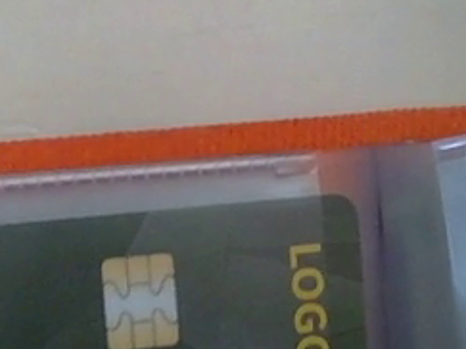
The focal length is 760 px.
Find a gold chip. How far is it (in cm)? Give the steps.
Pixel: (140, 303)
Edge pixels: (136, 255), (143, 348)
Span in the image = √((143 - 136)² + (348 - 255)²) = 93 px
Real span ≈ 1.1 cm
Depth = focal length · real span / span in the image = 760 · 1.1 / 93 = 9.0 cm
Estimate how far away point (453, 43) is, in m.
0.107
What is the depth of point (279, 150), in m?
0.098
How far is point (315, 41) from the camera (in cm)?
10.4
